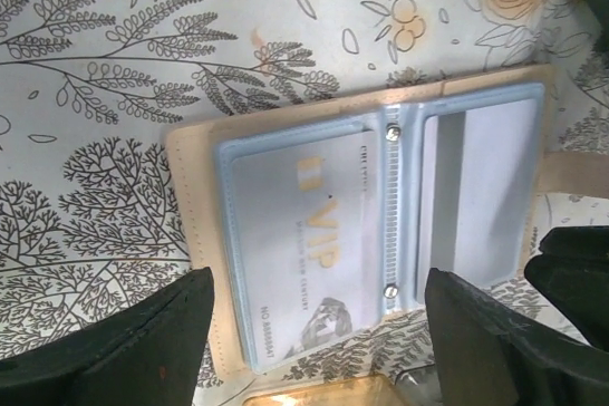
**What is the depth value of the silver VIP card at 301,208, in inches? Roughly is fine. Say it as you would aloud.**
Seven inches

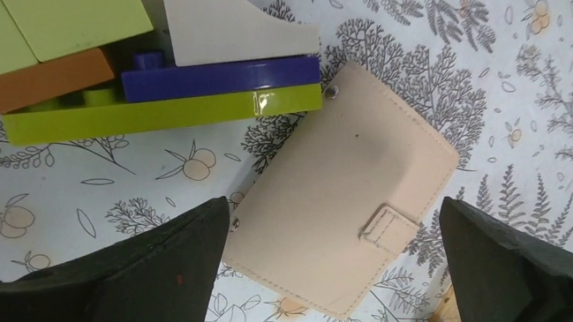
**What is the depth value of the beige snap-fastened leather wallet, in inches? Roughly is fine. Say it as you would aloud.**
Seven inches

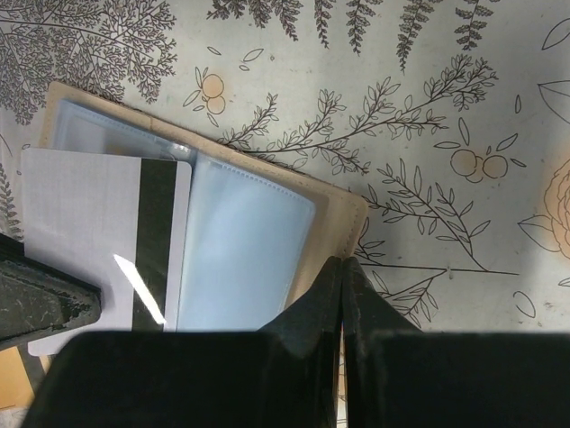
**What is the depth value of the card holder at 248,224, in inches? Roughly is fine. Say it as you would aloud.**
Six inches

